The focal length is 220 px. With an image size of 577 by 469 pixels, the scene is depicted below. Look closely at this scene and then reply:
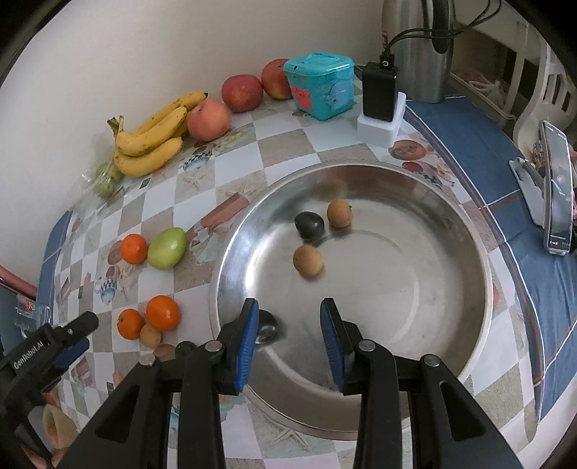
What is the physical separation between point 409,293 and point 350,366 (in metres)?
0.126

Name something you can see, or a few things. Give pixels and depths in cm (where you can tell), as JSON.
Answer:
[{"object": "wide stainless-steel bowl", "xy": [485, 296]}, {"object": "dark plum-like fruit", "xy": [309, 224], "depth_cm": 19.5}, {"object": "teal plastic box", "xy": [319, 85], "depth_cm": 22.4}]

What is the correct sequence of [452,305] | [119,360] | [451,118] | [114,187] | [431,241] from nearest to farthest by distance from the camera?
[452,305] < [431,241] < [119,360] < [451,118] < [114,187]

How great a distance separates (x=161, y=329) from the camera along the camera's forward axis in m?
0.186

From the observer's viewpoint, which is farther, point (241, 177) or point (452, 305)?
point (241, 177)

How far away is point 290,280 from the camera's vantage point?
0.199m

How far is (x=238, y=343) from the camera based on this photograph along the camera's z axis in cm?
8.2

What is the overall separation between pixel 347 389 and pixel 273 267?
0.148 m

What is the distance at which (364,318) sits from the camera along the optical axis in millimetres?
171

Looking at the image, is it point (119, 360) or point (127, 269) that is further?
point (127, 269)

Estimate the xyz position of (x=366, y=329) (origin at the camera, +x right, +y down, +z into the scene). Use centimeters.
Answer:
(6.6, 6.7, 16.6)

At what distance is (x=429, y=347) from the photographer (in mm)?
144

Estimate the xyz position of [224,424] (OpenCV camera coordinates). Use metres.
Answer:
(-0.060, 0.166, 0.153)

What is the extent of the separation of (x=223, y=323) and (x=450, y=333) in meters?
0.191

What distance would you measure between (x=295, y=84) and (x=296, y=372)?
33.9cm

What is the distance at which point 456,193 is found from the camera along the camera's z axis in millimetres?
190

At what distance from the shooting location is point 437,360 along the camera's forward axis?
63mm

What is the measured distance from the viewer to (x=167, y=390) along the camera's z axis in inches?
2.41
